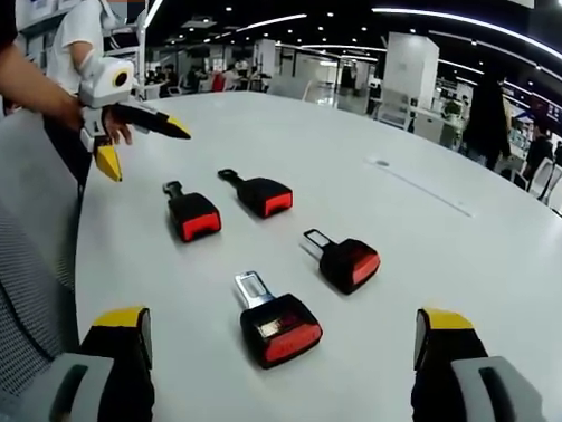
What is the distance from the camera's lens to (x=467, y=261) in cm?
27.8

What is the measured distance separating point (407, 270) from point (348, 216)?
0.126 metres

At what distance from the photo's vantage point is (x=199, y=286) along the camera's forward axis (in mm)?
217

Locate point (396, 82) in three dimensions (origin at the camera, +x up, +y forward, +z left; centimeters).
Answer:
(249.8, 373.3, -224.9)

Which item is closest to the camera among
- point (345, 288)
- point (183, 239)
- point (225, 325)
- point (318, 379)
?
point (318, 379)

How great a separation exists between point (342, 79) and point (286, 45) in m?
2.150

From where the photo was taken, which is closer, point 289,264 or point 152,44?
point 289,264

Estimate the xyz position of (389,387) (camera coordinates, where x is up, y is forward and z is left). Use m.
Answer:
(-0.144, 0.139, -0.090)

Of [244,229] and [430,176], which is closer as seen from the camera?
[244,229]

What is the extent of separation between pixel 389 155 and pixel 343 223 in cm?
44.7

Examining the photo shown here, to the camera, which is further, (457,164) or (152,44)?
(152,44)

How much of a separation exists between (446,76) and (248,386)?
7.266m

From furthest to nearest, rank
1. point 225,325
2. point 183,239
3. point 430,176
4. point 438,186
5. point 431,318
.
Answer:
point 430,176
point 438,186
point 183,239
point 225,325
point 431,318

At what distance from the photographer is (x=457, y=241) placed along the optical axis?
0.321 metres

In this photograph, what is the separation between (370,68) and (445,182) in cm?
625.0

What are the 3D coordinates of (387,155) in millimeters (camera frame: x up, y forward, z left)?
(167, 656, -322)

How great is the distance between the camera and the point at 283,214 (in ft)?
1.102

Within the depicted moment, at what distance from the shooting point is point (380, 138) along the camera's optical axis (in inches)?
32.68

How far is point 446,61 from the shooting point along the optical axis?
12.671ft

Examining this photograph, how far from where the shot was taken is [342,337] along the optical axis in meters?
0.183

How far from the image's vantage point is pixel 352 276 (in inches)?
8.33

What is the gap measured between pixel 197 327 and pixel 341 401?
133mm

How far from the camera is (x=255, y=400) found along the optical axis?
13.0 centimetres
